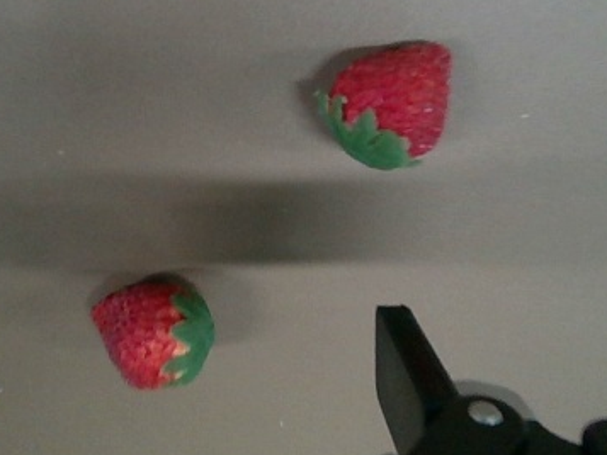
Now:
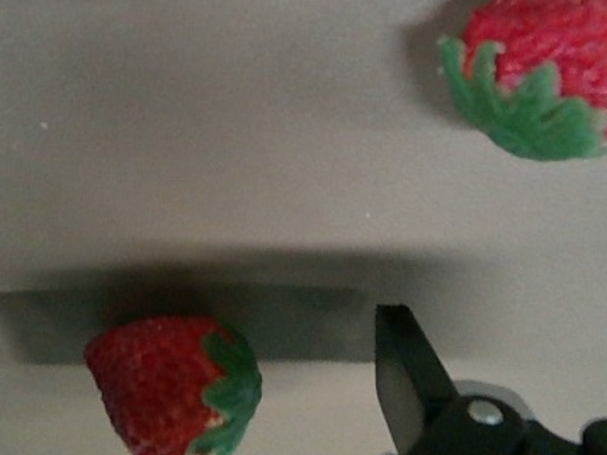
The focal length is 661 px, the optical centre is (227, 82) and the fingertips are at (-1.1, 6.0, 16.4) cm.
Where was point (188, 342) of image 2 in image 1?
[161, 300]
